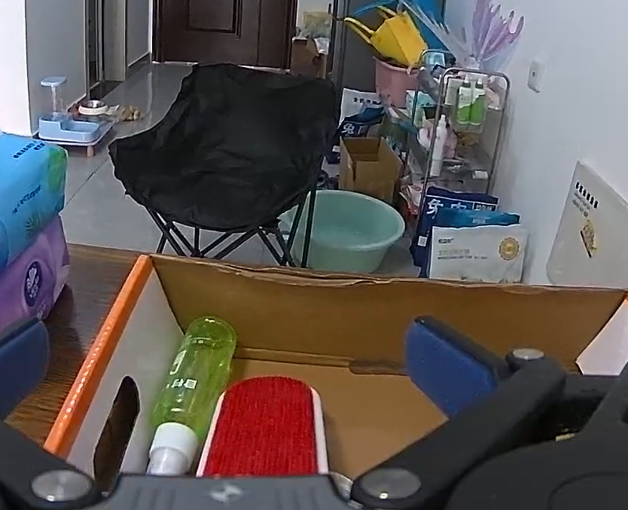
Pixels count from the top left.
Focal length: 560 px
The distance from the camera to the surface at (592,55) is 1.3 meters.
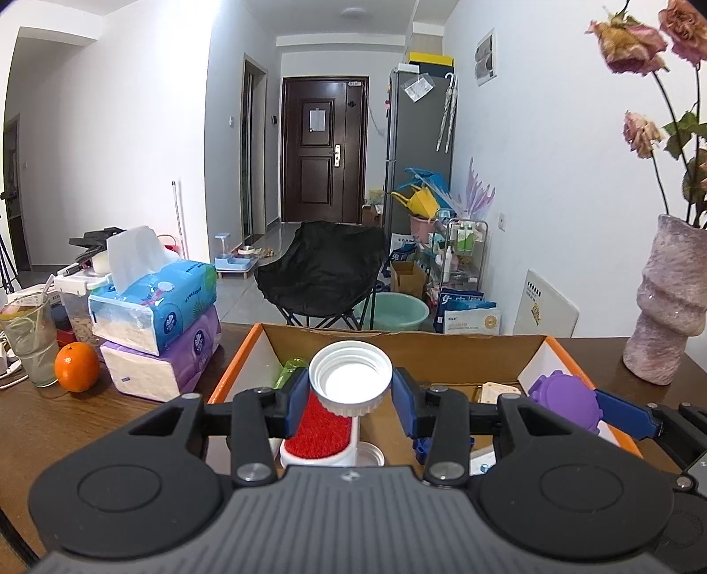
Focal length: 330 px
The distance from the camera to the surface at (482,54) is 1.6 meters.
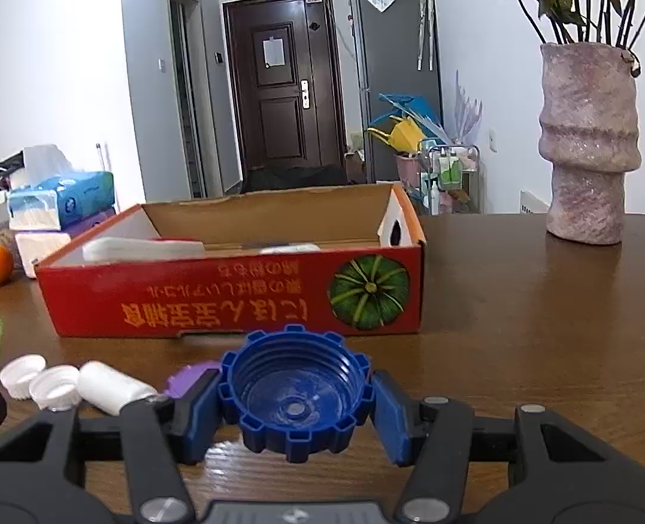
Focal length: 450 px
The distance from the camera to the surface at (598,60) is 0.4 meters.
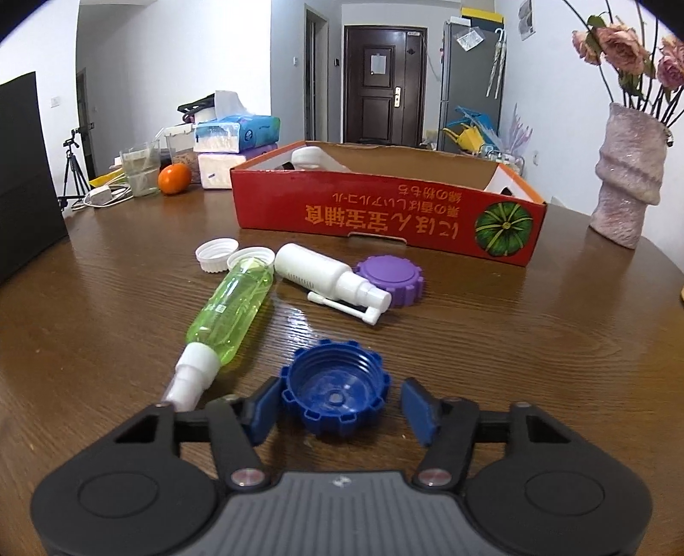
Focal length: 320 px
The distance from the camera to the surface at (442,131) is 2.4 meters.
